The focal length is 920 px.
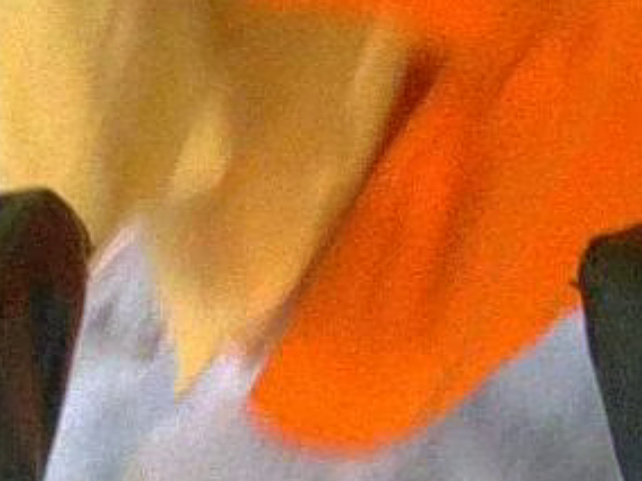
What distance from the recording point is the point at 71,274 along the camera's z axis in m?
0.093

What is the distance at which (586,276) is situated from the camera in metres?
0.097

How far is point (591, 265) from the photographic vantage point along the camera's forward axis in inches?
3.76

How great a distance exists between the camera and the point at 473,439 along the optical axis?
0.777 m

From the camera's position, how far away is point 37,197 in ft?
0.311

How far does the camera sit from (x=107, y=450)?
727mm

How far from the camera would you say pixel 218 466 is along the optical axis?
735 millimetres

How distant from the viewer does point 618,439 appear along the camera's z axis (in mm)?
96

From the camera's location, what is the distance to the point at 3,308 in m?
0.073
